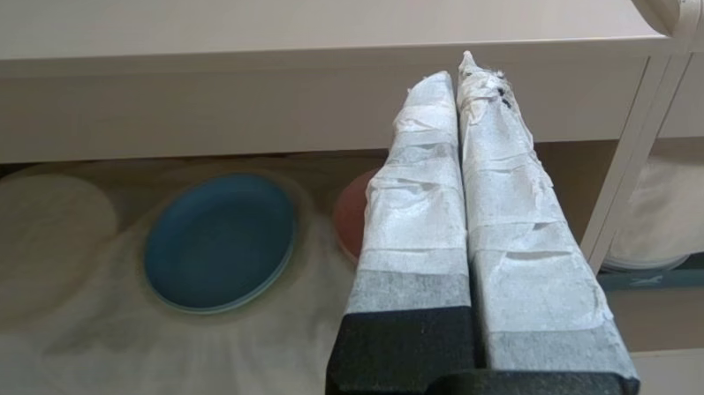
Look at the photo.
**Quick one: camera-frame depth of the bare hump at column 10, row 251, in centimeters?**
71.4 centimeters

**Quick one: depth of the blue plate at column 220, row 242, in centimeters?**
71.6 centimeters

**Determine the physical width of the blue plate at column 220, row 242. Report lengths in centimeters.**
19.3 centimeters

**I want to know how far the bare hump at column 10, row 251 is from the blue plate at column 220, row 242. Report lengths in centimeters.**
26.9 centimeters

